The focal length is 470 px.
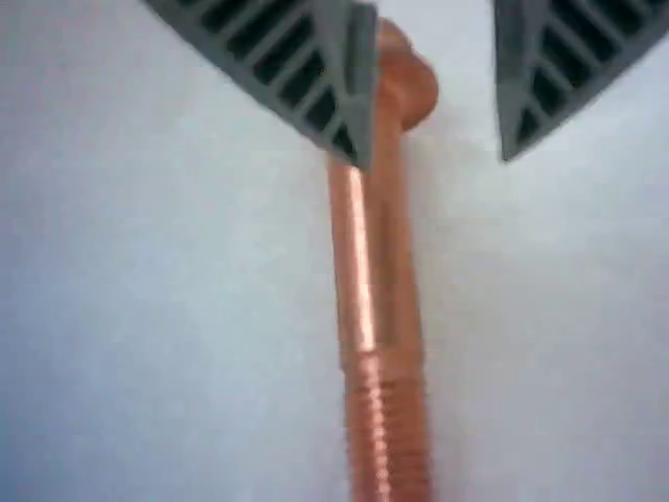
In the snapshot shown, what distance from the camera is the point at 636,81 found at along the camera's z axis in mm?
141

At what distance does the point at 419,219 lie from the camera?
6.25 inches

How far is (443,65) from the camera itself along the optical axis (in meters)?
0.140

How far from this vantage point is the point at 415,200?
156mm

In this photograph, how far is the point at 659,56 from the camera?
0.138 m

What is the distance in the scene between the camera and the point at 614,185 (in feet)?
0.506

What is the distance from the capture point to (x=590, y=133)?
5.81 inches

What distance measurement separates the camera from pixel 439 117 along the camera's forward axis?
0.146 metres

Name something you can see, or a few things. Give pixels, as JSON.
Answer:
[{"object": "copper bolt", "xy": [377, 314]}]
